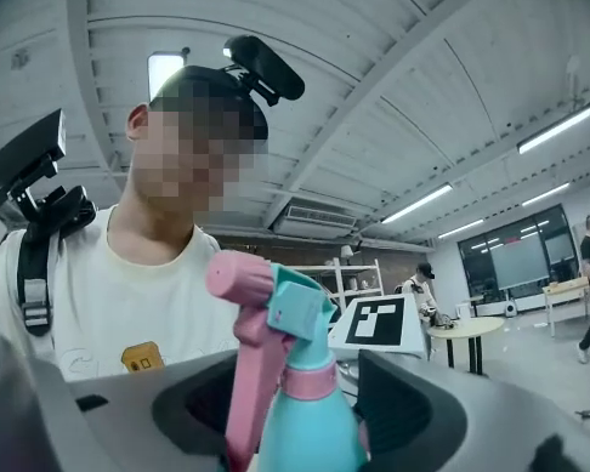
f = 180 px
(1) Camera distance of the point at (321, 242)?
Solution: 3.71 m
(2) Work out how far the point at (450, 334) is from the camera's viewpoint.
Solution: 1.51 m
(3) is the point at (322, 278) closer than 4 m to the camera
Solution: Yep
